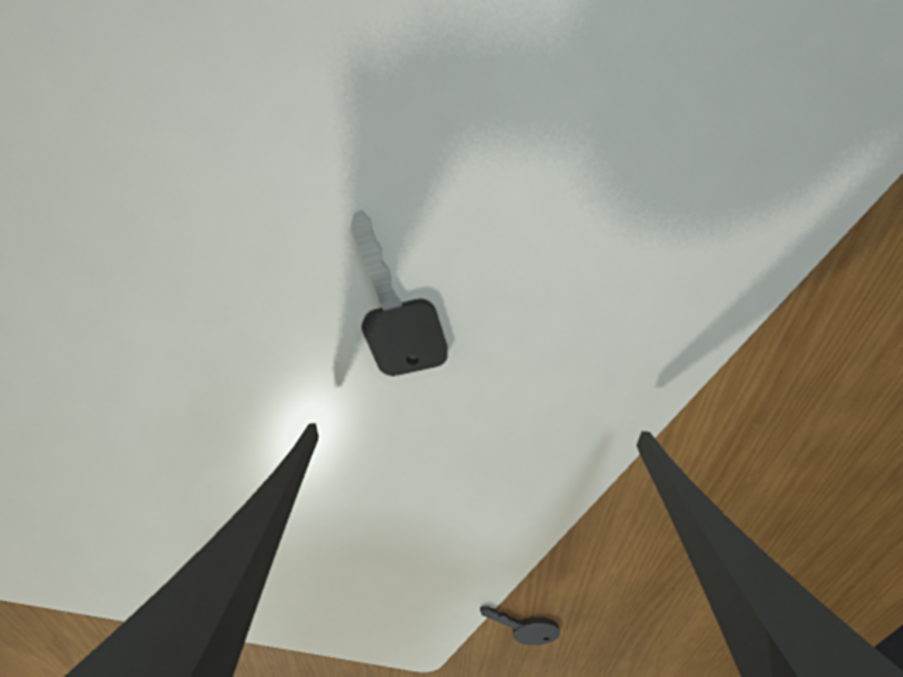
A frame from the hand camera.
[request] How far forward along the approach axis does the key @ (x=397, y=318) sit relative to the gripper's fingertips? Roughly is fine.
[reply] 9 mm
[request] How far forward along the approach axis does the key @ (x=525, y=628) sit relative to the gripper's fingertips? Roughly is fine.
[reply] 9 mm
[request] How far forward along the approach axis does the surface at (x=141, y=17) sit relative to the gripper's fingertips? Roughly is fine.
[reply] 12 mm
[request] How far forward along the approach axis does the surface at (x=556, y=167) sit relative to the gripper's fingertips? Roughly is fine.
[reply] 14 mm
